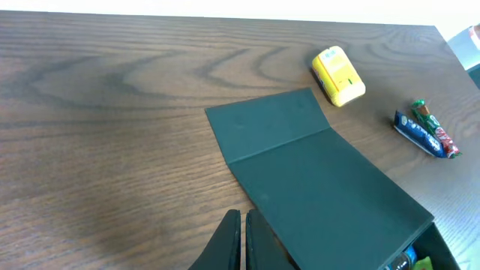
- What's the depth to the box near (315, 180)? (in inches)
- 12.1 inches
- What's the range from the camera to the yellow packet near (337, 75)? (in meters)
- 0.401 meters
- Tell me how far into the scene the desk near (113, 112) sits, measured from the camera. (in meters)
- 0.269 meters
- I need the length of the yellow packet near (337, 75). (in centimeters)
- 9.6 centimeters
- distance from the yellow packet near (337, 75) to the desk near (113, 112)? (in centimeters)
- 33.6 centimeters
